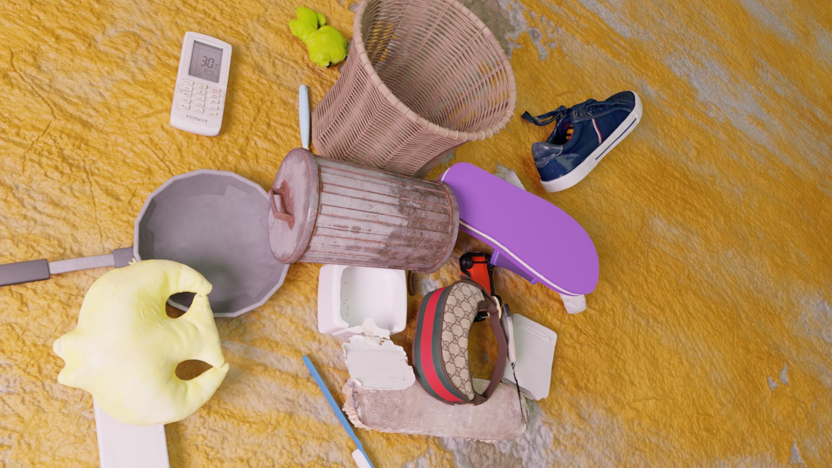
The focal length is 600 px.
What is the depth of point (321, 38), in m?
0.844
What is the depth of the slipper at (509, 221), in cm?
84.0
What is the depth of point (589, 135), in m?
0.992
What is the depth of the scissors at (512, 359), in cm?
82.8
